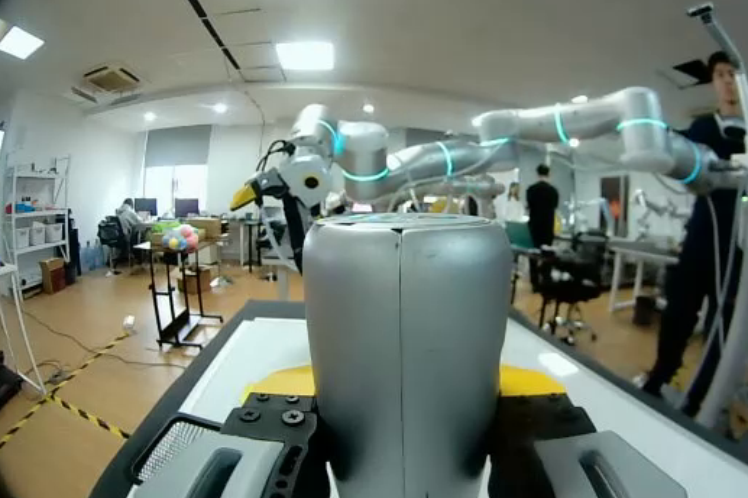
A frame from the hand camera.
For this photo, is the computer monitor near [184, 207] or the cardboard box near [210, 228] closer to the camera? the cardboard box
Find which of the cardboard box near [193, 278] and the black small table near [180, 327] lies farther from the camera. the cardboard box
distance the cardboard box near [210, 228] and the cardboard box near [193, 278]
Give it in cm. 93.7 cm
